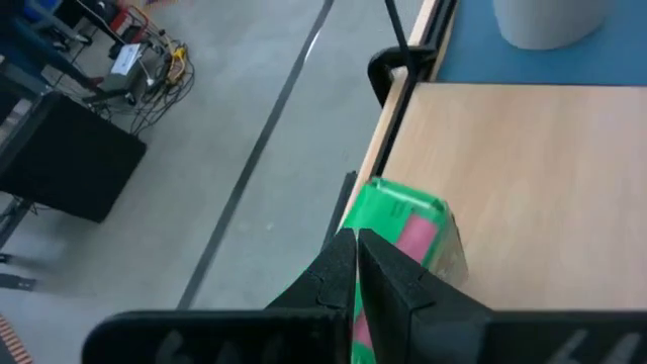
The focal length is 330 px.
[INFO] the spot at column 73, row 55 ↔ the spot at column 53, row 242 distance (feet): 8
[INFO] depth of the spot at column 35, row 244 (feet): 7
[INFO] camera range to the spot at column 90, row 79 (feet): 9
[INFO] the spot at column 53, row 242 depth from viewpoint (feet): 7
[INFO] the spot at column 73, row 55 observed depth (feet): 11
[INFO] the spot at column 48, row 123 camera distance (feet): 6
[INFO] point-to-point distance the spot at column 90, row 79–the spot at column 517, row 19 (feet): 11
